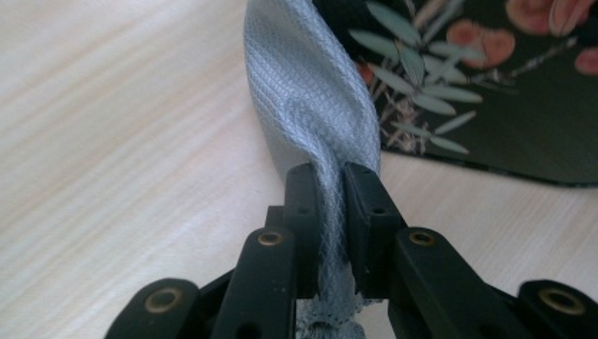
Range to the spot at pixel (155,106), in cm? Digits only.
15.5
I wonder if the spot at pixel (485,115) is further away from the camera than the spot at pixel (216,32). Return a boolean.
False
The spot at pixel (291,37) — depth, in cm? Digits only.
9.5
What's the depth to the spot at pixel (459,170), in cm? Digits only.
15.9
